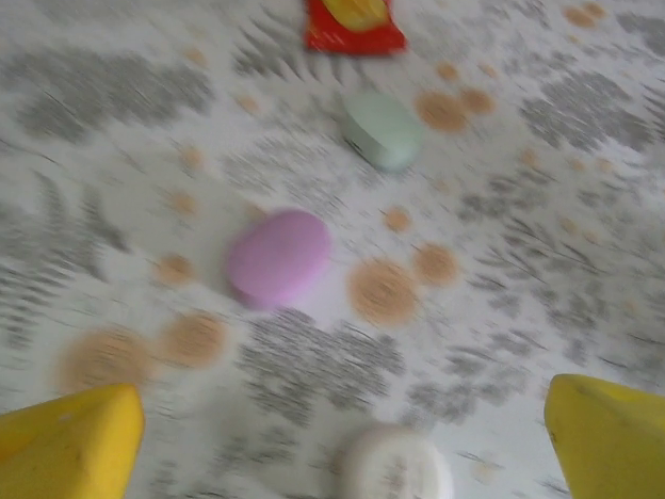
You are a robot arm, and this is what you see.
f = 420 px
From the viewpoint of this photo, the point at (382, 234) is 10.4 in away.
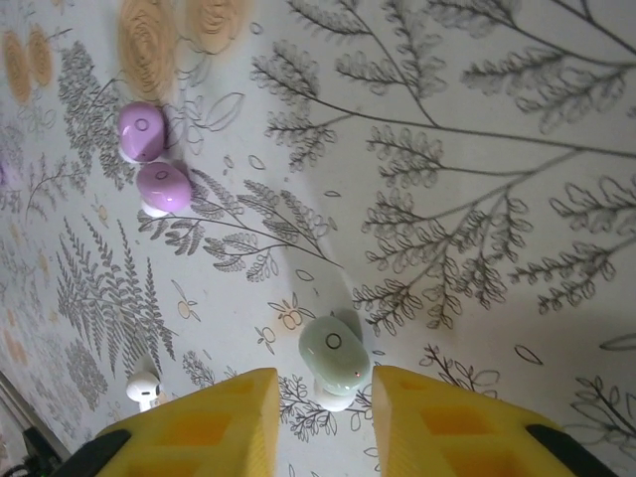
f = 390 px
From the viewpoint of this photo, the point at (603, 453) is 3.0 in away.
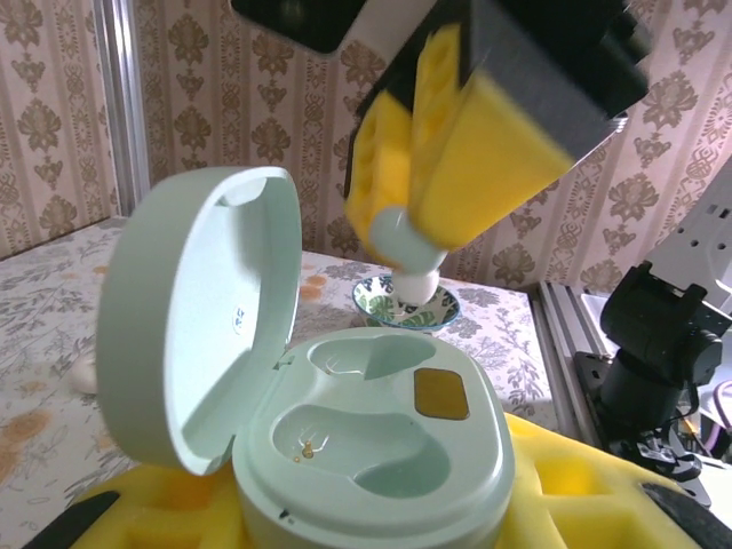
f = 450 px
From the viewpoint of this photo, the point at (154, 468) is 2.5 in away.
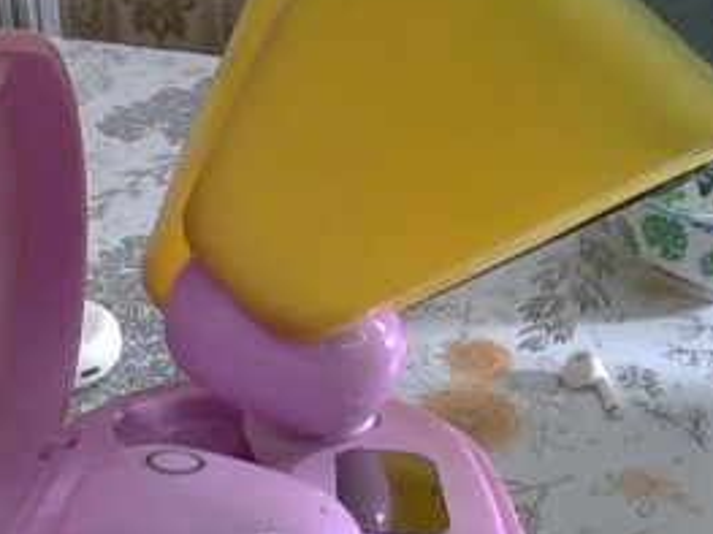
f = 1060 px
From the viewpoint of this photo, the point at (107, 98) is 27.0 in away.
